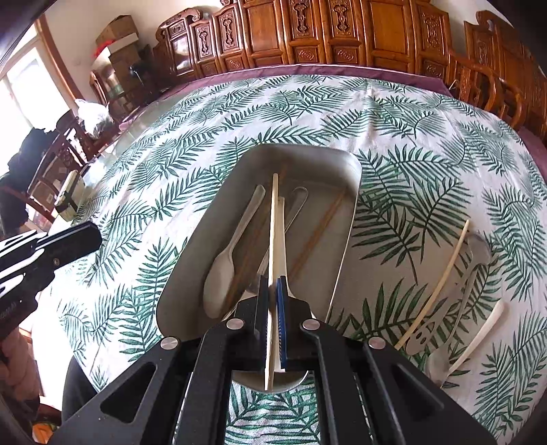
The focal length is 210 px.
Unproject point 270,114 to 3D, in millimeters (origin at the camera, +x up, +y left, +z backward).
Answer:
(223, 4, -358)

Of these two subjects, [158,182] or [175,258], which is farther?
[158,182]

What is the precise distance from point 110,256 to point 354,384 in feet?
1.142

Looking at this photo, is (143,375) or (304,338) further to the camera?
(304,338)

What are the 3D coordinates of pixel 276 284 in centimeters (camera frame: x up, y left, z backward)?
(-3.1, -0.2, -12.0)

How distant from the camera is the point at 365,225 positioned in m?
0.198

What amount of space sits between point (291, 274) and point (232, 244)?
6.2cm

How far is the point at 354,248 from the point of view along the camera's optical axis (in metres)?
0.188

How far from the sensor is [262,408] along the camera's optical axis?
12.8 cm

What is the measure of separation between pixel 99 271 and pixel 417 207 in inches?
17.63

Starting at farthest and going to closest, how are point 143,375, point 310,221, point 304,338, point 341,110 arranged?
point 341,110
point 310,221
point 304,338
point 143,375

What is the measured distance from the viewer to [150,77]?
114.8 centimetres

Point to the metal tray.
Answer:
(191, 270)

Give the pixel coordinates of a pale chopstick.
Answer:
[274,223]

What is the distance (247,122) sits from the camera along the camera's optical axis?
1.171 ft

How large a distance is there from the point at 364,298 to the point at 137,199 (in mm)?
368

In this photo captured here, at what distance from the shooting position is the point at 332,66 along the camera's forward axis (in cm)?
77.3

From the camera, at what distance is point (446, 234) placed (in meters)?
0.168

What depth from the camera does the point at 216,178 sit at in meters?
0.284
